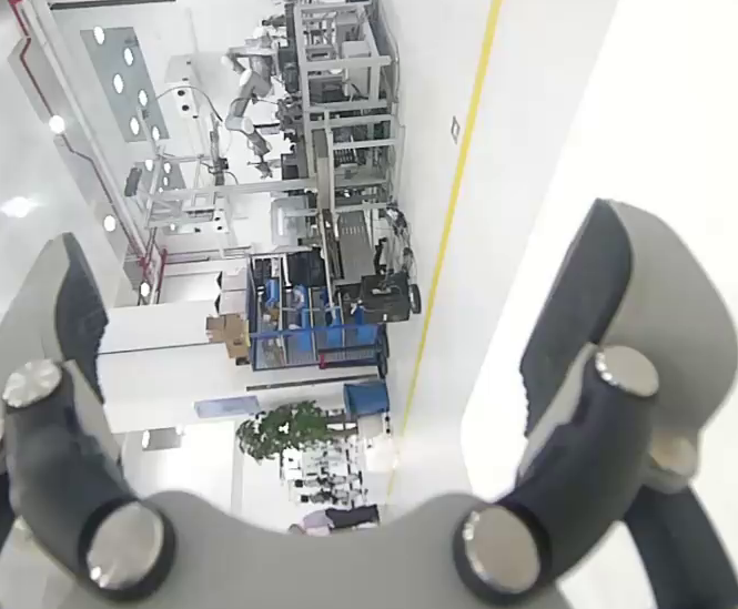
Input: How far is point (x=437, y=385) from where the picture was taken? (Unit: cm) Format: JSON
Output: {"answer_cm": 404.6}
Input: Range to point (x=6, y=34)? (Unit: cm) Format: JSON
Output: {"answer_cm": 419.4}
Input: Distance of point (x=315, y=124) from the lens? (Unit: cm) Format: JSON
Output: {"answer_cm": 391.5}
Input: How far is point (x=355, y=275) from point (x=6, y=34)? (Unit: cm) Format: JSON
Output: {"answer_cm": 430.6}
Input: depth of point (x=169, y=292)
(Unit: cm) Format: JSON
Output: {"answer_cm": 700.3}
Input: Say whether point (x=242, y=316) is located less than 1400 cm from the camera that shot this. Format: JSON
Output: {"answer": true}
